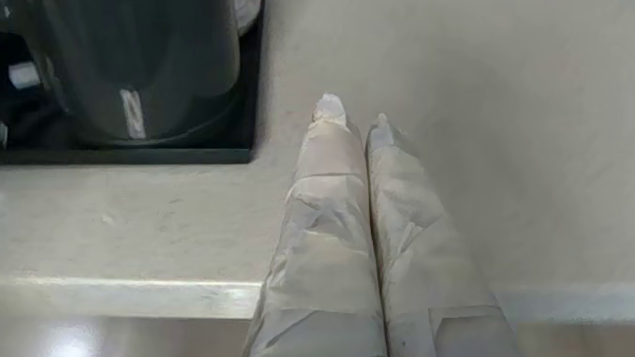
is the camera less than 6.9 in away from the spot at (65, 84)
No.
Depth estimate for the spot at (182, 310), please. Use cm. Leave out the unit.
35.9
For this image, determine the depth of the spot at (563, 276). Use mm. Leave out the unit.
355
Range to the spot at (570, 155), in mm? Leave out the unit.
423
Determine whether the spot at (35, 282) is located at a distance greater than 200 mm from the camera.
Yes.
